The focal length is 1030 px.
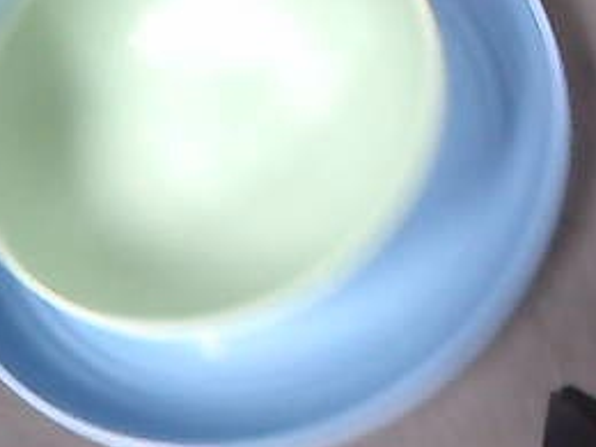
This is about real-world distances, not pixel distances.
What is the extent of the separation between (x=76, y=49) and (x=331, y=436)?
0.14 metres

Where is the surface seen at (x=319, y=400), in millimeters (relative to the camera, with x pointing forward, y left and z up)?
(310, -6, -52)

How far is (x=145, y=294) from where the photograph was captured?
1.004 feet

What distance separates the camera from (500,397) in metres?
0.31

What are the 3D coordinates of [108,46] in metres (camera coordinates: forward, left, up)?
(0.335, 0.062, 0.058)

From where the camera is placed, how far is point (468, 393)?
309 mm

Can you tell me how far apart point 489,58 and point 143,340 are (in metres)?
0.14

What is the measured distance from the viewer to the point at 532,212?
0.30 m

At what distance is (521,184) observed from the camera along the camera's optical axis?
1.008 feet

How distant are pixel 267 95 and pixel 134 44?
0.05 metres

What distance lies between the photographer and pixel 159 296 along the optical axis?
0.31 meters

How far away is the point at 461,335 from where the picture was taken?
0.994ft

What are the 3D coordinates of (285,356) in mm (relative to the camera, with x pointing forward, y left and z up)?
(318, 4, -40)

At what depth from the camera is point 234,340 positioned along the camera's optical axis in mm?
321

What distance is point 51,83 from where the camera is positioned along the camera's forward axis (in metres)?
0.32

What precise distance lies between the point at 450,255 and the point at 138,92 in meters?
0.12

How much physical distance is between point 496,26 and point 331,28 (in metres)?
0.05

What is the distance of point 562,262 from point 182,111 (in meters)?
0.13
